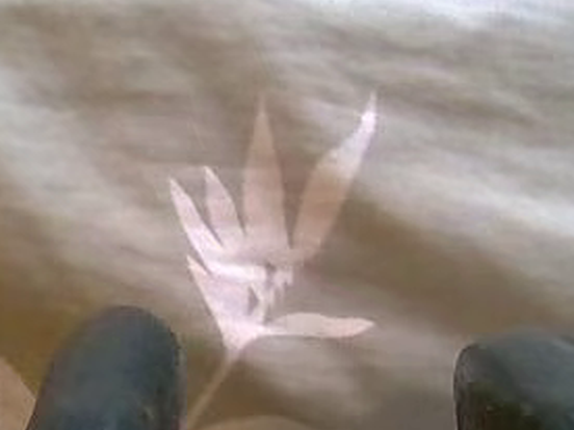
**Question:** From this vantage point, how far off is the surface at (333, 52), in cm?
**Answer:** Close to 21.6 cm.

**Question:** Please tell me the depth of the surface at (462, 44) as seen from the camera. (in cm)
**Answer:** Somewhere near 21.9 cm.

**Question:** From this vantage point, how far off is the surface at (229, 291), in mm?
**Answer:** The camera is 199 mm from the surface at (229, 291).

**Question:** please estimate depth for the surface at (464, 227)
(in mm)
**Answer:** Around 202 mm.

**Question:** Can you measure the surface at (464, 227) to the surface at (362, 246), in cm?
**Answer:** That's roughly 2.4 cm.

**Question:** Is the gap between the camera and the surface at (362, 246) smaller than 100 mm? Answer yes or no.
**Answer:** No

